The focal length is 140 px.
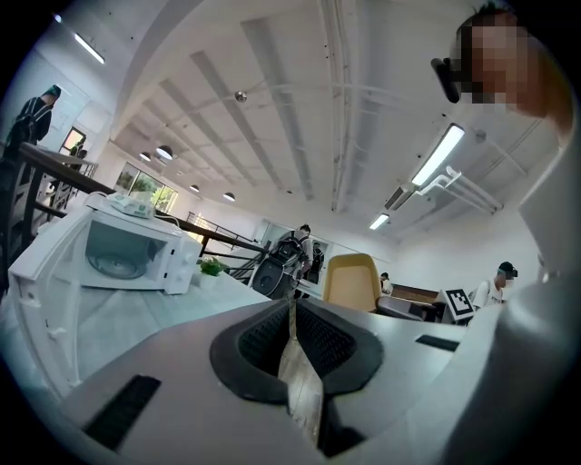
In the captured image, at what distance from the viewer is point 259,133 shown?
125.14 inches

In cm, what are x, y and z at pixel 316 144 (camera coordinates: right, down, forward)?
(56.5, -206.7, 288.7)

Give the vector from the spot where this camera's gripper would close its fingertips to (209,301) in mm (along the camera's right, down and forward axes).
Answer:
(-407, 282, 447)

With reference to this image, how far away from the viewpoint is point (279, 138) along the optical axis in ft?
10.32

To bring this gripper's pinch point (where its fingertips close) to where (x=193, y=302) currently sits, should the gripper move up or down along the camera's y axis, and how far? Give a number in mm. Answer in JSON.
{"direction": "down", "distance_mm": 256}

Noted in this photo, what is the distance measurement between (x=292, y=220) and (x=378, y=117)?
4.67 m

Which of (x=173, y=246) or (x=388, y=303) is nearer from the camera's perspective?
(x=388, y=303)

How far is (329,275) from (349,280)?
0.168 ft

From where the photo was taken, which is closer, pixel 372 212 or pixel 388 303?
pixel 388 303

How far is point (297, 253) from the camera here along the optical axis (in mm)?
1720

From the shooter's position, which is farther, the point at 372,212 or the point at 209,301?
the point at 372,212

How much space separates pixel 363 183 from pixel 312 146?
5.443 ft

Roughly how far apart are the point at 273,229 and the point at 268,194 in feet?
5.41

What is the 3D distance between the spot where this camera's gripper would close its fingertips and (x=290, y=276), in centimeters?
163.0

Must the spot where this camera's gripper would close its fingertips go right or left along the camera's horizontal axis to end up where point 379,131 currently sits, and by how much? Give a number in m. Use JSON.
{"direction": "right", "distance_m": 1.488}

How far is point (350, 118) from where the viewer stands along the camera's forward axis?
5.764ft

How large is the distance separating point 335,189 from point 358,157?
1.47 metres

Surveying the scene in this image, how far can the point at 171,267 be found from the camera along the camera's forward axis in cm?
42.9

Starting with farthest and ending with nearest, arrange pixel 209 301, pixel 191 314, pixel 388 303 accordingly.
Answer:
pixel 209 301
pixel 191 314
pixel 388 303

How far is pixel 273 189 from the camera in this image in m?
6.28

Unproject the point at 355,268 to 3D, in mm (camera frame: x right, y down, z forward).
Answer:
(157, 90, 318)

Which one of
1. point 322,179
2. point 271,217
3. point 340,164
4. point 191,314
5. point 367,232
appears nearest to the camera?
point 191,314

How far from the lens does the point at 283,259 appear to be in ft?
5.49

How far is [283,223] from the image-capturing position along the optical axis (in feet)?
19.38

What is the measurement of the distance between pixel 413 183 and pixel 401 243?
11.981 feet

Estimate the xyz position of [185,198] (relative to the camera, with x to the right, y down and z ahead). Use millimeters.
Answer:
(-5572, -1769, 5985)

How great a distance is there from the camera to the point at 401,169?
2248mm
